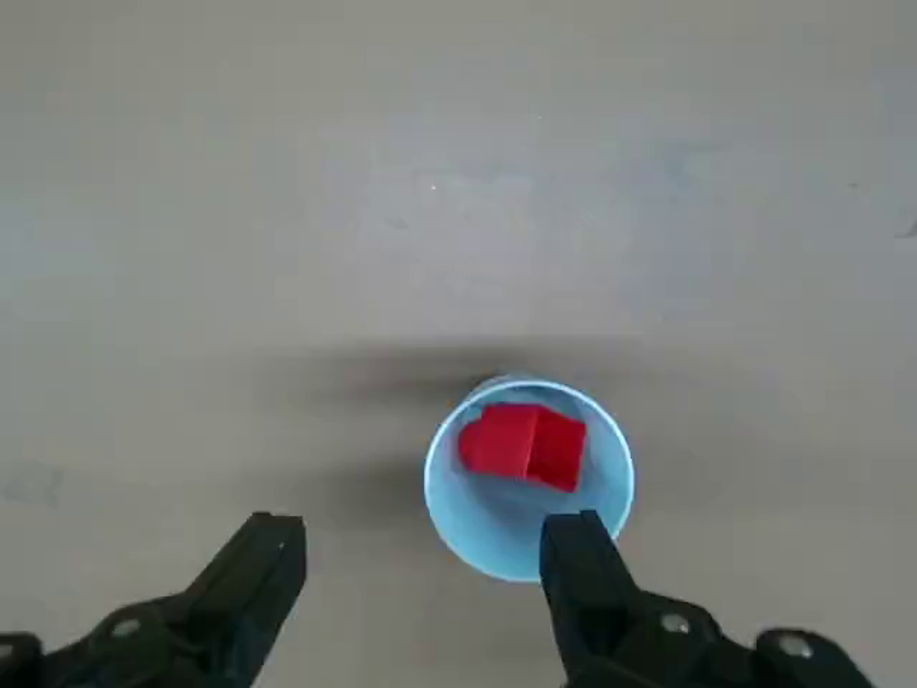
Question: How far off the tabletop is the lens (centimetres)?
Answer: 27.7 cm

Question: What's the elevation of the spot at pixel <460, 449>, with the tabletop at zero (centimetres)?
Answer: 2.1 cm

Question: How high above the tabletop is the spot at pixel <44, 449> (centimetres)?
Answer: 0.0 cm

